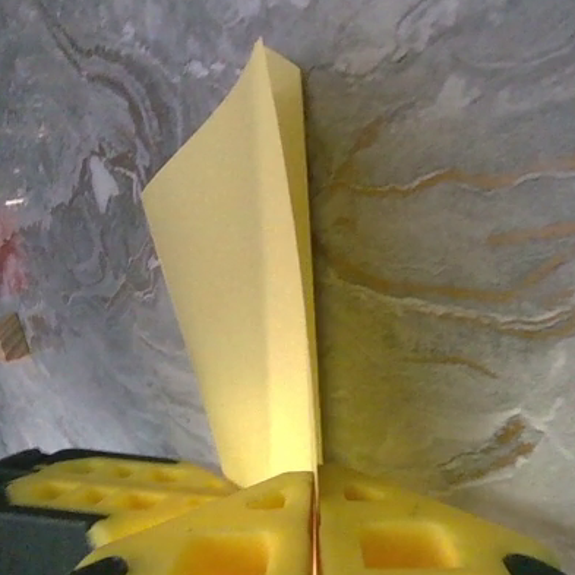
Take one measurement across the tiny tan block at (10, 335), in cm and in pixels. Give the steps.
Real span ~ 3.0 cm
Edges: (4, 314), (17, 359)
Span in the image = sqrt((17 - 4)**2 + (359 - 314)**2) = 47 px
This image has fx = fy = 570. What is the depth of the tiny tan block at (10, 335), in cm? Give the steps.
Depth = focal length * real span / span in the image = 570 * 3.0 / 47 = 36.4 cm
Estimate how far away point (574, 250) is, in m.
0.072
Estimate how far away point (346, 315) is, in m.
0.110
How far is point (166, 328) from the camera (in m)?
0.180
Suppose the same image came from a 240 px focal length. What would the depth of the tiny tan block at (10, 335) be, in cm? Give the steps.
Depth = focal length * real span / span in the image = 240 * 3.0 / 47 = 15.3 cm
